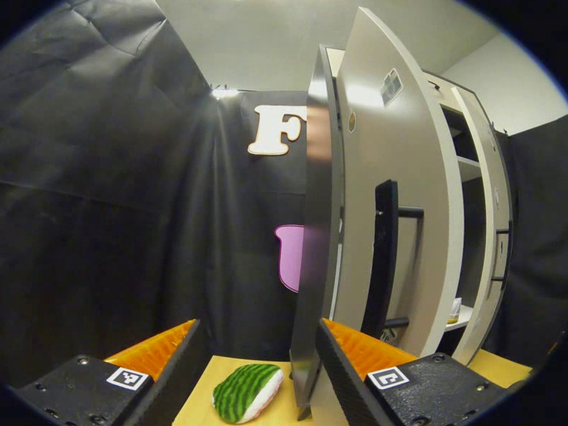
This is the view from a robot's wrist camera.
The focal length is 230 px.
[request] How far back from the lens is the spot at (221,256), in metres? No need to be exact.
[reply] I'd estimate 0.80 metres.
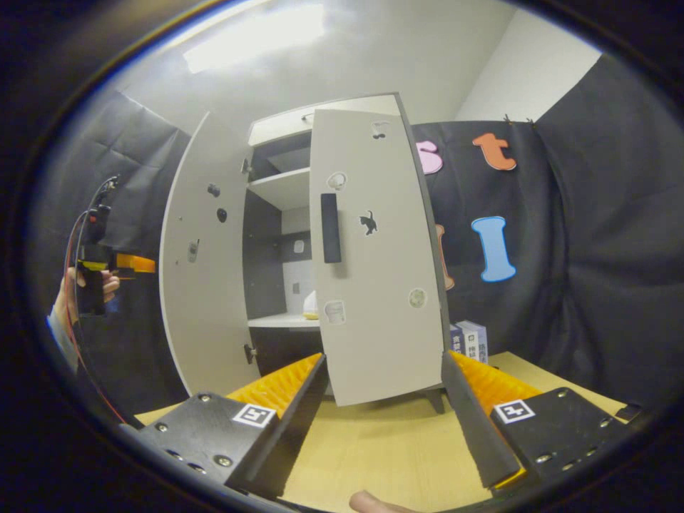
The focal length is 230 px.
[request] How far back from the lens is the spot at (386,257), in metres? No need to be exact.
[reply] I'd estimate 0.44 metres.
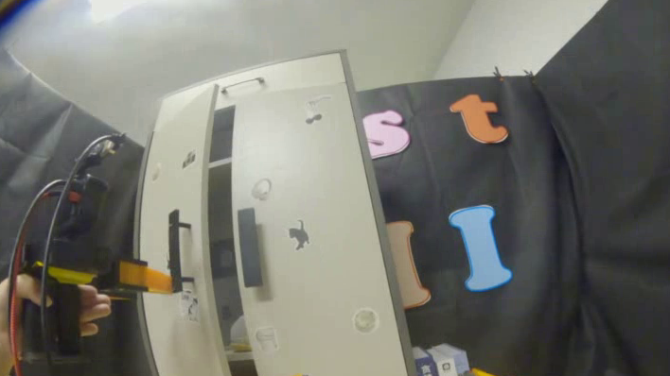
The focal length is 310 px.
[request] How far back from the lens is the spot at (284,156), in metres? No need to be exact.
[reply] I'd estimate 0.62 metres.
